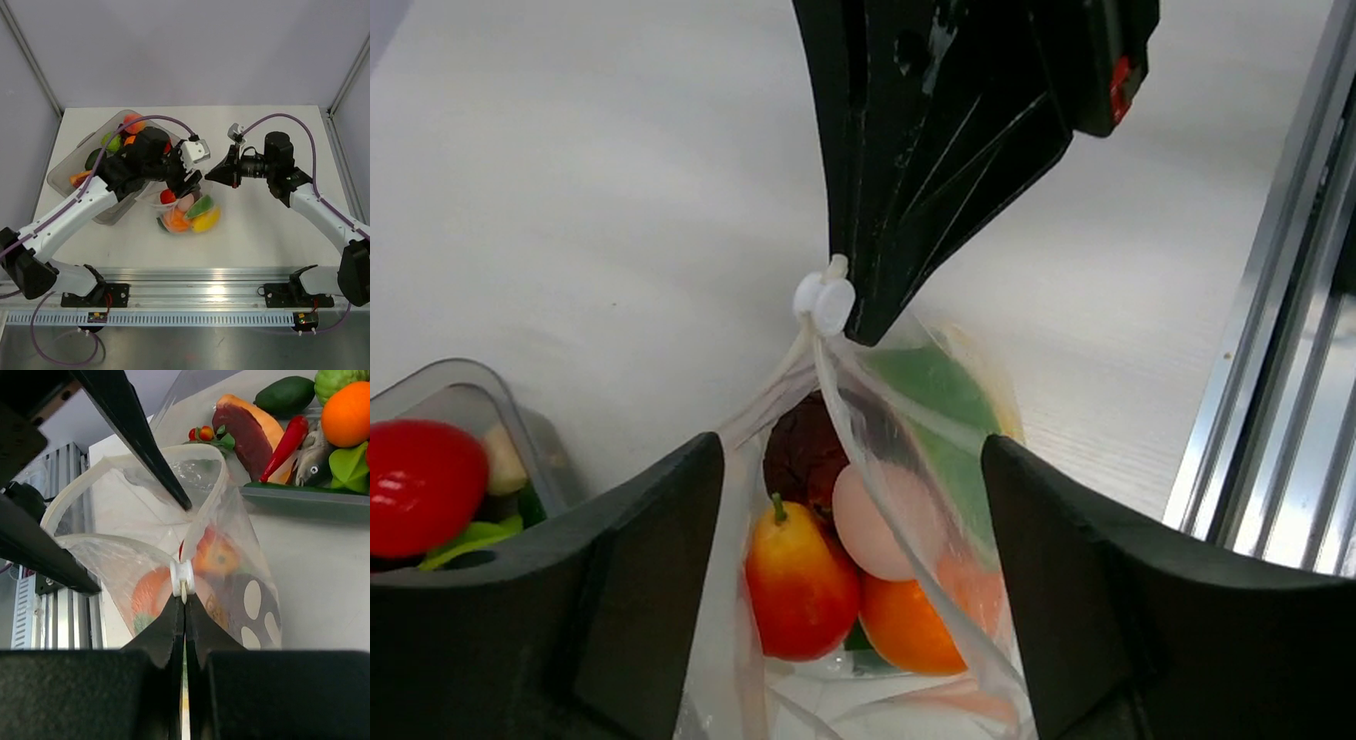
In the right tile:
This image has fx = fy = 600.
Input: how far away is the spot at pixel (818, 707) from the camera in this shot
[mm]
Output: That's 384 mm.
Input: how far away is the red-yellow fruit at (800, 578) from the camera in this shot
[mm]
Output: That's 292 mm.
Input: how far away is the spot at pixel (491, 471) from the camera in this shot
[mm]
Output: That's 383 mm.
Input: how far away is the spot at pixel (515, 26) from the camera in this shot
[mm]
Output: That's 489 mm.
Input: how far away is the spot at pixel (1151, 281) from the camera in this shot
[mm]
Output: That's 405 mm.
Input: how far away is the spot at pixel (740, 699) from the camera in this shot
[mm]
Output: That's 386 mm.
